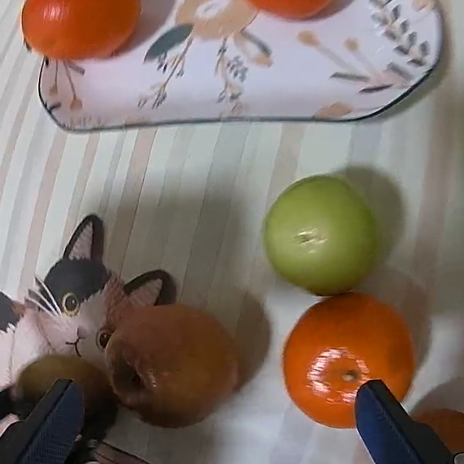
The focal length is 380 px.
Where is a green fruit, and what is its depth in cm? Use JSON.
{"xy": [319, 228], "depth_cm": 14.1}
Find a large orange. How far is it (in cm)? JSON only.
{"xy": [347, 341], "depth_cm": 14.4}
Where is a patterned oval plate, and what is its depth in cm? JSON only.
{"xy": [201, 55], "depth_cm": 21.2}
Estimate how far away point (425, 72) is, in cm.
14.9
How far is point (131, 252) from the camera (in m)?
0.233
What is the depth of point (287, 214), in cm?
14.8
